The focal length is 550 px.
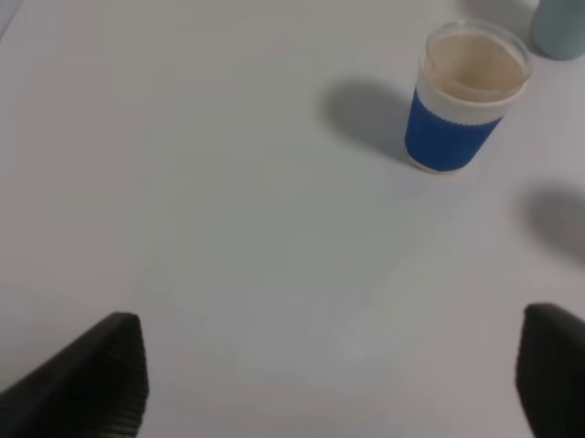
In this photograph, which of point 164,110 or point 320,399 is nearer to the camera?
point 320,399

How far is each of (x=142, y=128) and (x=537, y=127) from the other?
322mm

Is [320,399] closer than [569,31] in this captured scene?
Yes

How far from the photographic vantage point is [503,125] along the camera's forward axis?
46.1 cm

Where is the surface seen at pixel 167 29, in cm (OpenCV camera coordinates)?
(-11.4, -17.1, 51.4)

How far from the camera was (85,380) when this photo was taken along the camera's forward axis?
95 mm

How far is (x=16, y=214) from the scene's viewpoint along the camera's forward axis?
1.263 ft

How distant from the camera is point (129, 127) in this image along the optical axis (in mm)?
442

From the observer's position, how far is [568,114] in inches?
18.62

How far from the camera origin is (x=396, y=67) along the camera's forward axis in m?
0.495

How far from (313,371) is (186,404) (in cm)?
7.5

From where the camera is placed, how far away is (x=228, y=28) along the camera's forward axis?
51.8cm

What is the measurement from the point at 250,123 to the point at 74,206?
149 millimetres

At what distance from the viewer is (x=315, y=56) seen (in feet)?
1.641

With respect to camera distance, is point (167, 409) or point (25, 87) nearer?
point (167, 409)

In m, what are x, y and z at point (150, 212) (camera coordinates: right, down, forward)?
(-0.100, -0.003, 0.394)

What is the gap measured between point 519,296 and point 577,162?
14.0cm

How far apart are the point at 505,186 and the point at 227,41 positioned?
272 millimetres

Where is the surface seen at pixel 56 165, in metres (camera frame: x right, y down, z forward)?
(-0.174, -0.037, 0.415)

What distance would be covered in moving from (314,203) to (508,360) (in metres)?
0.164

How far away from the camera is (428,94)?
14.35 inches
